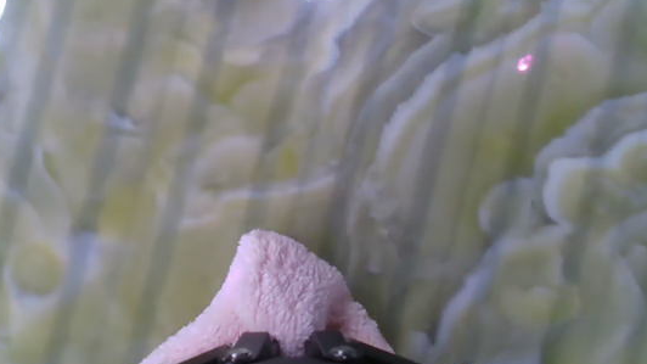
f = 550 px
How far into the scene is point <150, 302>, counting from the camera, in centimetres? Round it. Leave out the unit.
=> 27
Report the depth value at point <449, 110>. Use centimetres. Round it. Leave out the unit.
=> 28
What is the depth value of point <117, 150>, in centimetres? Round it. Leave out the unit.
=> 27
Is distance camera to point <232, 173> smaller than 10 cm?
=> no
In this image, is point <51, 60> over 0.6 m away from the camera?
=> no
